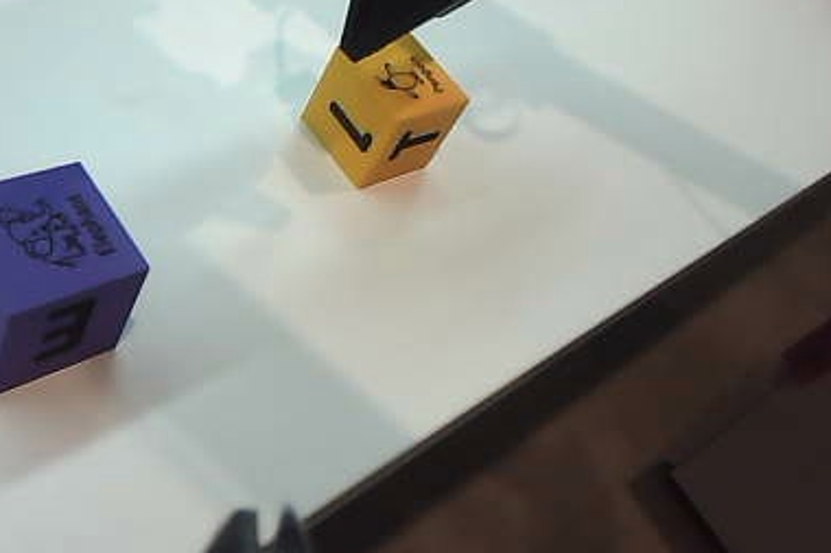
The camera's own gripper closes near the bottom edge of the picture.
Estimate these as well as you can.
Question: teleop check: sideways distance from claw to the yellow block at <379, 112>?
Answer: 1.4 cm to the right

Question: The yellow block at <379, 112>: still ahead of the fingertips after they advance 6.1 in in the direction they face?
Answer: Yes

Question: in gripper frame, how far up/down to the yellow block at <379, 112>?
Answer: 12.5 cm down

